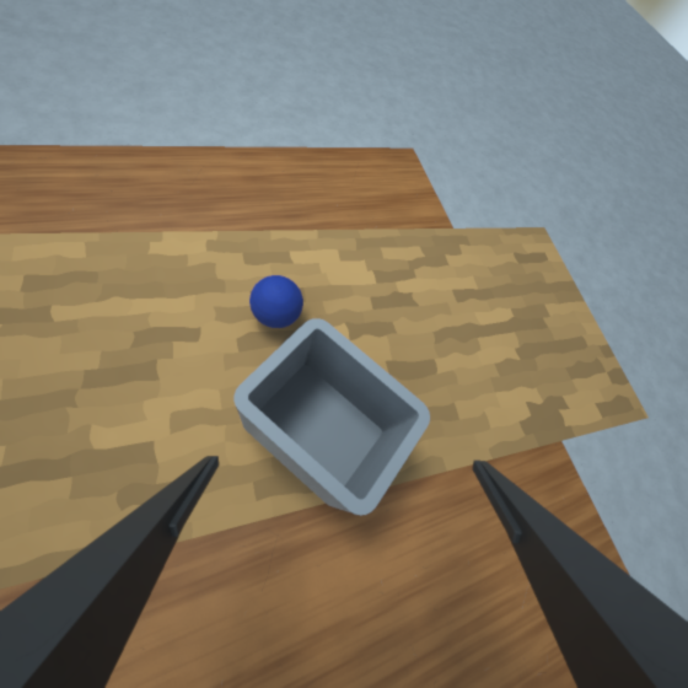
Q1. If I wanted my jaws lined up with the bin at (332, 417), how far would I slide sideways (cm)? Round it.
A1. Left 1 cm

Q2. How far to the side of the end effector does the point at (445, 618) lie (cm)? Round it.
A2. Right 6 cm

Q3. For alignment with the ball, is a left correction of the hand required? (Y/N)
A3. Y

